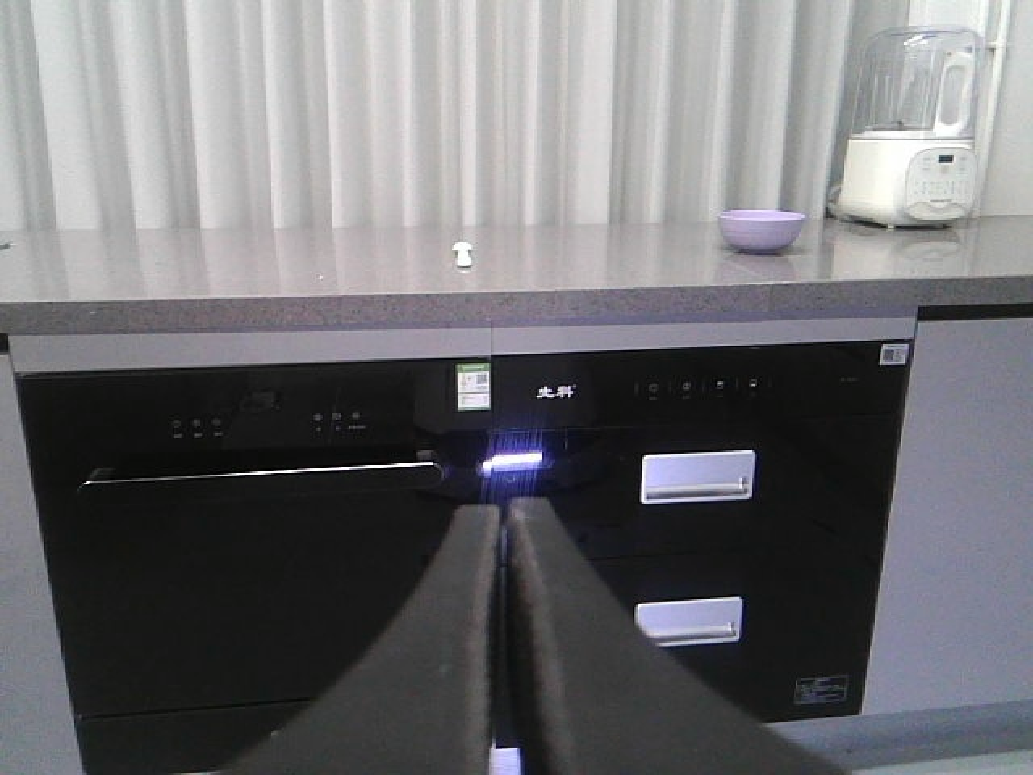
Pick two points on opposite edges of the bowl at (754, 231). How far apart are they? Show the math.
True size: about 11.3 cm
Opposite edges: (722, 231), (799, 231)
Size in pixels = 799 - 722 = 77 px
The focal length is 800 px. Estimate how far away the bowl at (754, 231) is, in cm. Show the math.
Depth = focal length * true size / size in pixels = 800 * 11.3 / 77 = 117.4 cm
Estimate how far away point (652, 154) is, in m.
1.605
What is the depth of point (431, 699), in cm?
6.9
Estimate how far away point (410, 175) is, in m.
1.567
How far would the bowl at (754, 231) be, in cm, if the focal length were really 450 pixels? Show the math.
Depth = focal length * true size / size in pixels = 450 * 11.3 / 77 = 66.0 cm
